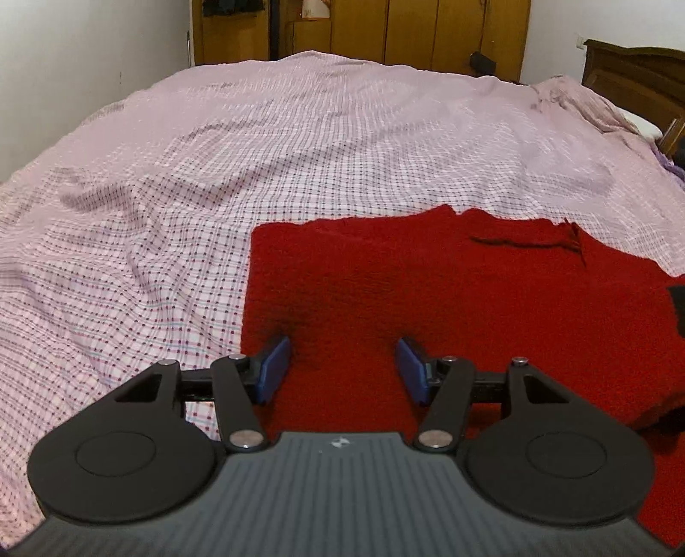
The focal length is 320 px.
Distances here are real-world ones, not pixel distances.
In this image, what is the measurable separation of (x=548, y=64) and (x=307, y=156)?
2.586 m

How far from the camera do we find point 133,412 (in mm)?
61

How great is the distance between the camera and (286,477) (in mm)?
50

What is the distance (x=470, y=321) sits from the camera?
6.61 inches

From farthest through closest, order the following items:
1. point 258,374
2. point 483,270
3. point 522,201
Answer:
1. point 522,201
2. point 483,270
3. point 258,374

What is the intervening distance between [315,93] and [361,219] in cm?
47.1

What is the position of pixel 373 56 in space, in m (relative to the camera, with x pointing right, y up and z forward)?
(0.242, 1.695, 2.095)

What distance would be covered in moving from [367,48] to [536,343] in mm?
2609

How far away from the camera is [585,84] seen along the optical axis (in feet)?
4.039

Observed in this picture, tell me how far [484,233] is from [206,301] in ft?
0.705

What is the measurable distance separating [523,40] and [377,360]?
307.2 cm

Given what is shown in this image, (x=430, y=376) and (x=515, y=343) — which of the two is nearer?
(x=430, y=376)

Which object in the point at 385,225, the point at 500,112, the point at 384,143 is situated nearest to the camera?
the point at 385,225

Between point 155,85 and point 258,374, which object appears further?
point 155,85

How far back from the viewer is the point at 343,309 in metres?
0.161

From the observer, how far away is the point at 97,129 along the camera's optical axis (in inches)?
18.34

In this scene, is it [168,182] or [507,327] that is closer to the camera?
[507,327]

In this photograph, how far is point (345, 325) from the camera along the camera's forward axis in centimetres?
15.7

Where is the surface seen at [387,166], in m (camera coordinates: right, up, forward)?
(0.046, 0.112, 0.321)

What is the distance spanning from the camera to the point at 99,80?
1337 millimetres

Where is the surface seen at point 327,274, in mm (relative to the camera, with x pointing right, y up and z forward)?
(-8, -1, 168)

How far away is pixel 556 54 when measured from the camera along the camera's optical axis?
1.548 m

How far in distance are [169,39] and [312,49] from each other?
1.322 metres
